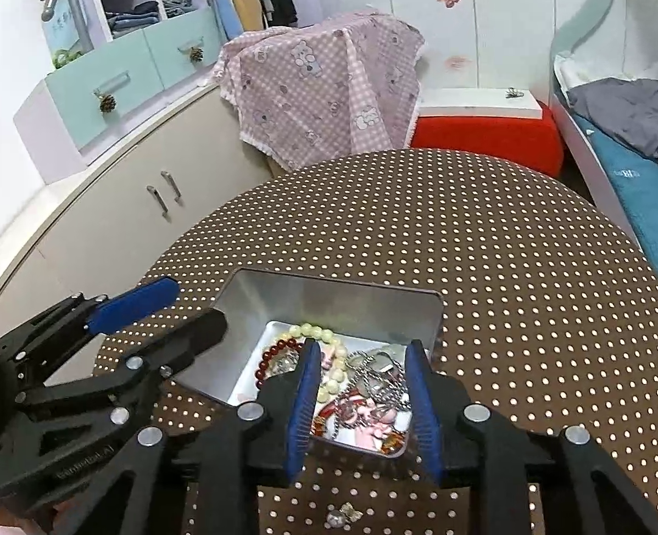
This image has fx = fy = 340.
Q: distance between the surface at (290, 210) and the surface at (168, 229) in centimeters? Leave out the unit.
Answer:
65.9
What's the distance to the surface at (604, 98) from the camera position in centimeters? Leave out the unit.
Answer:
85.6
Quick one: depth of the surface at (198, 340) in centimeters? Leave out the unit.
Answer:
13.4
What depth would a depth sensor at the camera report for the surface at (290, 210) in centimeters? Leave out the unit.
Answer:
38.9
